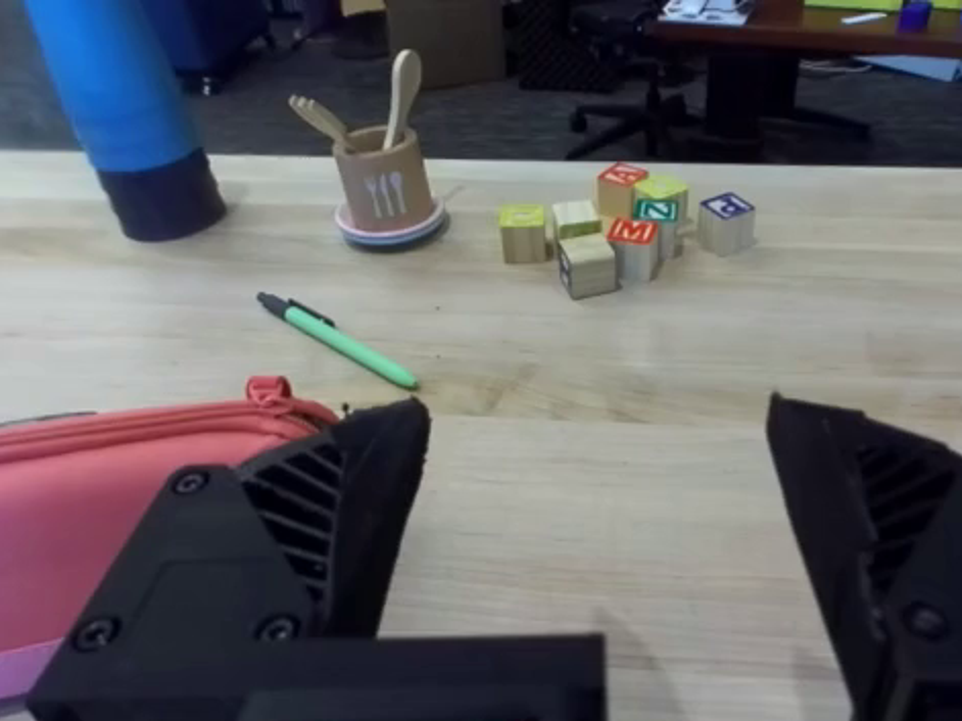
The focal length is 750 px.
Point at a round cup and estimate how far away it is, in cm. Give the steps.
Pixel: (387, 184)
Opposite edges: (370, 127), (398, 229)
Apparent size = sqrt((398 - 370)^2 + (229 - 127)^2) = 106 px
Real size ≈ 7.7 cm
Distance from the camera = focal length * real size / apparent size = 750 * 7.7 / 106 = 54.5 cm
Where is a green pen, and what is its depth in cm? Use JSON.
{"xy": [295, 313], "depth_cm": 46.7}
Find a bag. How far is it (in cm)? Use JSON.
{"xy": [45, 487], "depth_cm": 26.4}
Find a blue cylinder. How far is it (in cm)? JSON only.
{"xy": [105, 58], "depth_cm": 47.9}
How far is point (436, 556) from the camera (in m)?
0.34
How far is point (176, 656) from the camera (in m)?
0.10
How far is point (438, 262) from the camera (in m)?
0.53
